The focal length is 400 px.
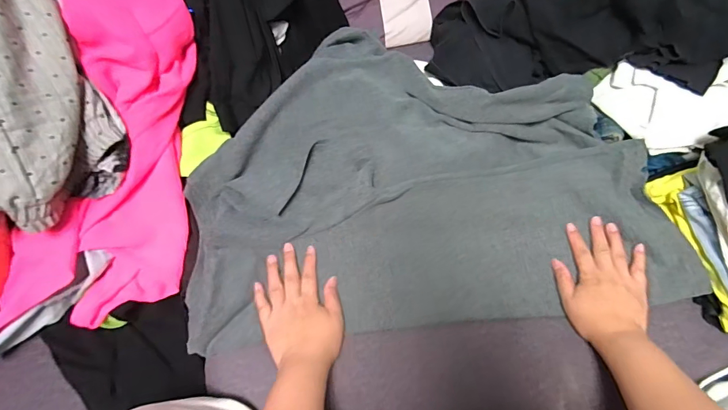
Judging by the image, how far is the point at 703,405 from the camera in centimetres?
36.7

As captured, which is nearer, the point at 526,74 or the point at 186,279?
the point at 186,279

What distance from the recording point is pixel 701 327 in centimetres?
49.2

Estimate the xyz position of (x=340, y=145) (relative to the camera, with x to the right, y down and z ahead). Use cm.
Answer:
(-3.6, -9.4, 62.0)

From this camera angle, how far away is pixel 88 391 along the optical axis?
1.758 ft

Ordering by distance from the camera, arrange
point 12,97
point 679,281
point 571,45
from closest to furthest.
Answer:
point 12,97 → point 679,281 → point 571,45

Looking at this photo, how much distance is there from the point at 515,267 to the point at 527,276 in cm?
2.0

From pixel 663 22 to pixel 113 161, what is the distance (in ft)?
2.604

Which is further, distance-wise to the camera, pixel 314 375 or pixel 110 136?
pixel 110 136

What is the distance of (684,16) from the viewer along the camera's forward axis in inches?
21.42

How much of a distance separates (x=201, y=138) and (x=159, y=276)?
0.206 m

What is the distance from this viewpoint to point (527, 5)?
58.9 centimetres

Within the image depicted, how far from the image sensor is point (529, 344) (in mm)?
521

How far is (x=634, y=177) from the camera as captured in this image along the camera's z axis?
1.876 feet

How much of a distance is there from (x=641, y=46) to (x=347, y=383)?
0.653m

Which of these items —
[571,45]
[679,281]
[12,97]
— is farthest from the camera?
[571,45]

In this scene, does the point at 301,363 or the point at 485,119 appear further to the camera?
the point at 485,119

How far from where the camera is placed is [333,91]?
61.8cm

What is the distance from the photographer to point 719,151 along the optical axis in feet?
1.467

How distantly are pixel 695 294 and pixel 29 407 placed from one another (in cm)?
86.2

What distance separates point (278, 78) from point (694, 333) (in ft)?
2.189

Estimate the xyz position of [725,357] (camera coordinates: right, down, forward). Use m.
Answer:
(0.438, 0.183, 0.468)

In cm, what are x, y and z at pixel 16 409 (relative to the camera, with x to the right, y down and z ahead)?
(-44.0, 25.9, 53.6)
